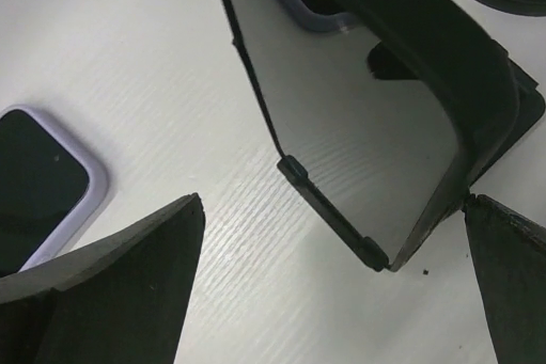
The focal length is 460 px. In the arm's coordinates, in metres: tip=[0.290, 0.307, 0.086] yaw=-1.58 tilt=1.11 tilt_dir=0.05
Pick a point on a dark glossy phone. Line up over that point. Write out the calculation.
Dark glossy phone: pixel (357, 129)
Going straight down, the gripper lands at: (343, 213)
Error right in the image ~ 0.012 m
Error up in the image ~ 0.011 m
Image right, in the arm's axes = (cos(yaw), sin(yaw)) = (cos(-1.58), sin(-1.58)) = (-0.009, -1.000)
Image up, in the arm's axes = (-sin(yaw), cos(yaw)) = (1.000, -0.009)
Move = error right * image right + error up * image up = 0.012 * (-0.009, -1.000) + 0.011 * (1.000, -0.009) = (0.011, -0.012) m
Target = tip + move = (0.290, 0.307) + (0.011, -0.012) = (0.301, 0.295) m
Length of the move = sqrt(0.011**2 + (-0.012)**2) = 0.016 m
Already lined up (within 0.02 m)? 0.016 < 0.02, so yes
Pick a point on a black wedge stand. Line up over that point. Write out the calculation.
Black wedge stand: pixel (493, 97)
Going straight down, the gripper lands at: (343, 213)
Error right in the image ~ 0.034 m
Error up in the image ~ 0.005 m
Image right, in the arm's axes = (cos(yaw), sin(yaw)) = (cos(-1.58), sin(-1.58)) = (-0.009, -1.000)
Image up, in the arm's axes = (-sin(yaw), cos(yaw)) = (1.000, -0.009)
Move = error right * image right + error up * image up = 0.034 * (-0.009, -1.000) + 0.005 * (1.000, -0.009) = (0.005, -0.034) m
Target = tip + move = (0.290, 0.307) + (0.005, -0.034) = (0.295, 0.273) m
Length of the move = sqrt(0.005**2 + (-0.034)**2) = 0.034 m
Already lined up (within 0.02 m)? 0.034 >= 0.02, so no
